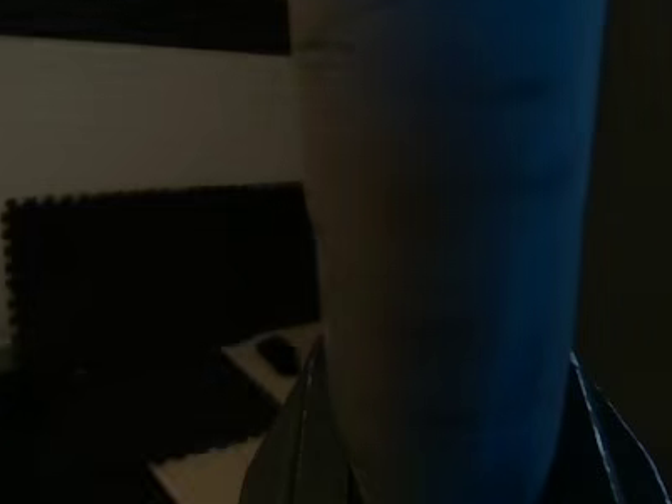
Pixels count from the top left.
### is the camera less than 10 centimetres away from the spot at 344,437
yes

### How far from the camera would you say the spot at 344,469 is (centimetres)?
It's about 7 centimetres away.

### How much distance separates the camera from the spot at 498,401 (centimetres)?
Roughly 6 centimetres.

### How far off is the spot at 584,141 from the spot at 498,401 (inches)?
My estimate is 1 inch.

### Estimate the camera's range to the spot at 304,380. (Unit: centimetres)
I'd say 8 centimetres.

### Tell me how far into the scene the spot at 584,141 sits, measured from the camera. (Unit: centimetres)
6 centimetres, roughly.

